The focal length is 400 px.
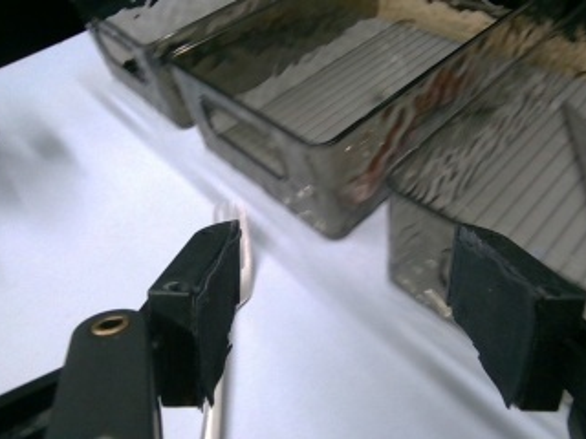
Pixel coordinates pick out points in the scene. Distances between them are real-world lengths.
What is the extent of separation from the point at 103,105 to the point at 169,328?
1.266 feet

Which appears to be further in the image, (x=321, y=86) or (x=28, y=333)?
(x=321, y=86)

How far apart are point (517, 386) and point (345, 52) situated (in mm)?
362

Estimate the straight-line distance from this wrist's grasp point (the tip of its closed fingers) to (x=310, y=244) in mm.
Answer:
132

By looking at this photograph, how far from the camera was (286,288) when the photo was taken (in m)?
0.227

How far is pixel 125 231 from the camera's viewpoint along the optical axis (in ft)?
0.917

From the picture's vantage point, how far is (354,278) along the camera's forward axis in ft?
0.732

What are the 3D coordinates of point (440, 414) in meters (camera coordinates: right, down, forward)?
(0.065, 0.086, 0.172)

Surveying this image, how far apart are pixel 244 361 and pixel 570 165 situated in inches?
9.21

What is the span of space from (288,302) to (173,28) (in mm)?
362

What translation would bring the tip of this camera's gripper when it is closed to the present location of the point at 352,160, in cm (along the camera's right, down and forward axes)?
(1.9, -3.7, 9.4)

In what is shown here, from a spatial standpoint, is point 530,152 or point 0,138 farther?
point 0,138

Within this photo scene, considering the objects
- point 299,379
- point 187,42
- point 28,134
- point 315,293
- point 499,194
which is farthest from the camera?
point 28,134

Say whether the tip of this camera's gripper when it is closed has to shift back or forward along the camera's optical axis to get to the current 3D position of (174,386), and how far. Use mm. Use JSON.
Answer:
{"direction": "back", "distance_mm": 40}

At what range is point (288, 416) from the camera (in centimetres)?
18.5

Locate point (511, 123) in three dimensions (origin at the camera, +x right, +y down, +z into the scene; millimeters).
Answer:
(140, -62, 250)

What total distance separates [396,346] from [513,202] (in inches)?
4.74

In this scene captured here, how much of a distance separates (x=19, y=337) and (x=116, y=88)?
10.46 inches

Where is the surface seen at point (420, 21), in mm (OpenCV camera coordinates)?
(126, -196, 387)

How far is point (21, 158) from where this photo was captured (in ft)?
1.182

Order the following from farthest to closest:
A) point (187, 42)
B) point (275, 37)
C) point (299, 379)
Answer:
point (275, 37) > point (187, 42) > point (299, 379)

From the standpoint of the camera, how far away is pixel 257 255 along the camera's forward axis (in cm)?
24.5

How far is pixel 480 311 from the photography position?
0.279 feet

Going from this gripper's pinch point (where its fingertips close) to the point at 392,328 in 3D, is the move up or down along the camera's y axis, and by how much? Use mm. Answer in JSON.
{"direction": "down", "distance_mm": 49}

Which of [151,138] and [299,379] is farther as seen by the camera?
[151,138]

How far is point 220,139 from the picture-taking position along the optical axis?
0.278m

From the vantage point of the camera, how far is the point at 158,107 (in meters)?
0.354
